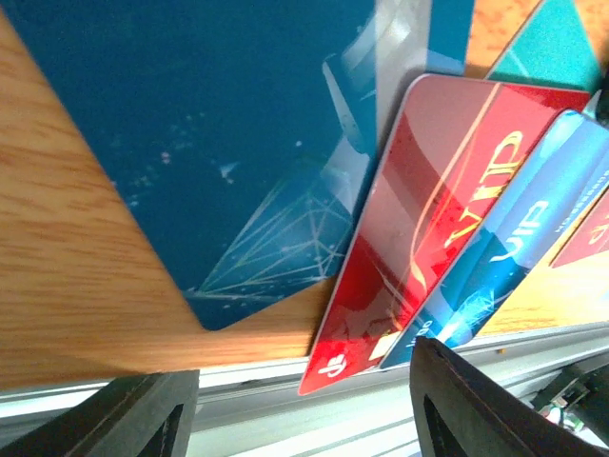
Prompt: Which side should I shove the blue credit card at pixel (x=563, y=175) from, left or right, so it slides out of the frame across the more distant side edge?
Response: right

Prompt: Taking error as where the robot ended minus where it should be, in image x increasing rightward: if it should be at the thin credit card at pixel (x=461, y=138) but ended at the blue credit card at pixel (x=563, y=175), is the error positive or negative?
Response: positive

